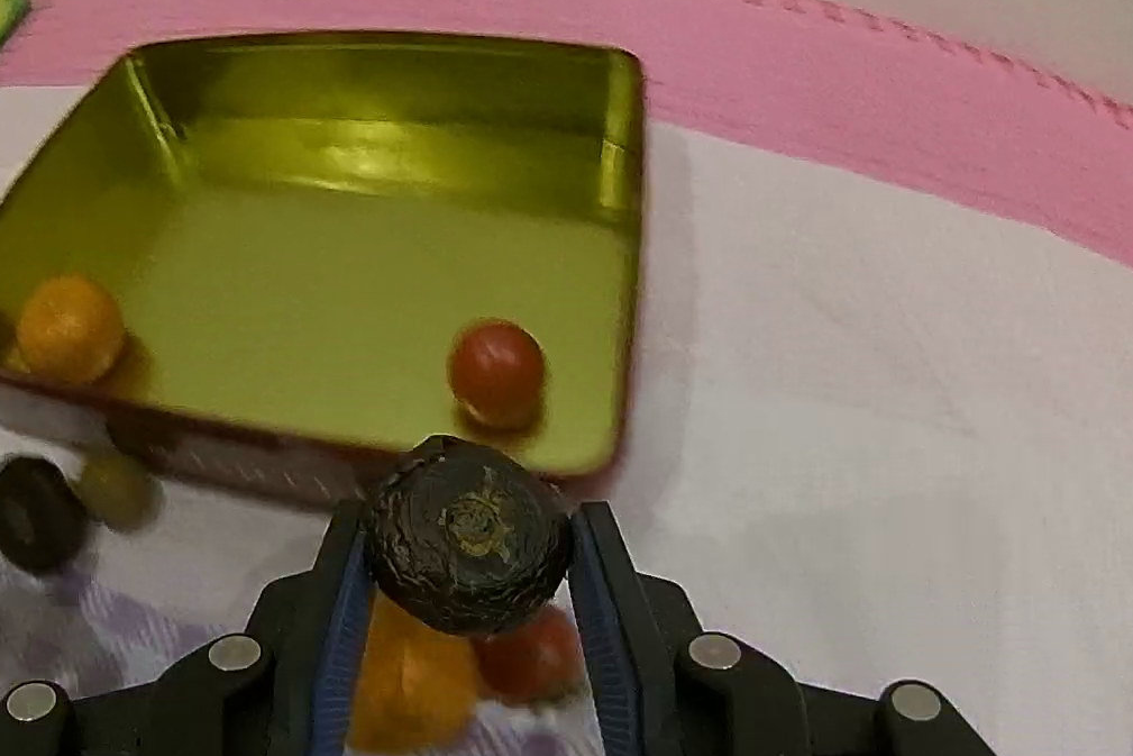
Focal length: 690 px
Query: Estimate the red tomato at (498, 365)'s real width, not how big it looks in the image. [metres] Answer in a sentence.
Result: The real width of the red tomato at (498, 365) is roughly 0.028 metres.
